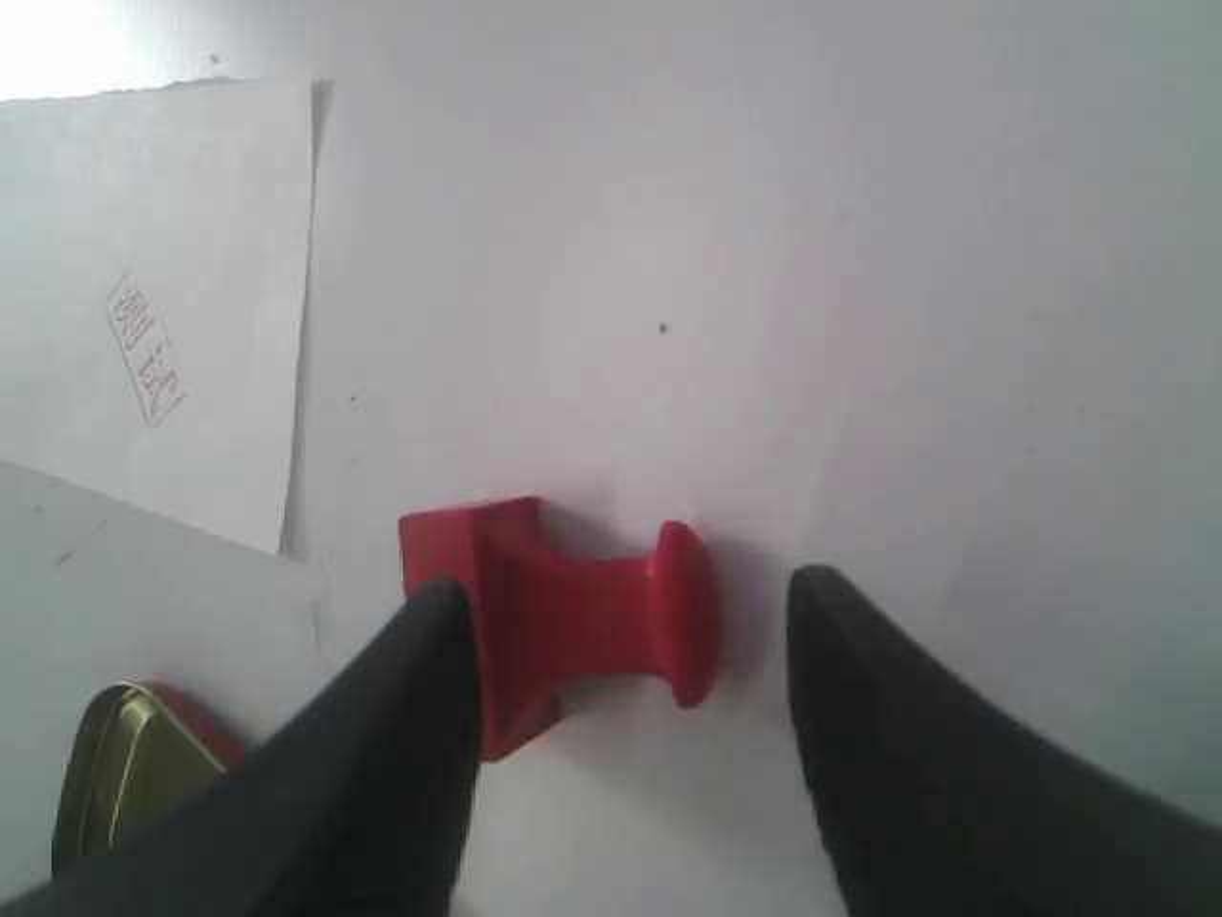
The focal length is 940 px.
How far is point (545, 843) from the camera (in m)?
0.170
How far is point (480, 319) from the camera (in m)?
0.179
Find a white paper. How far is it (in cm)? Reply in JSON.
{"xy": [155, 209], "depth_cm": 23.7}
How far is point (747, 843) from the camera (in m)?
0.149
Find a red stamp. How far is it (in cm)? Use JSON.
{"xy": [142, 335], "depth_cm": 23.9}
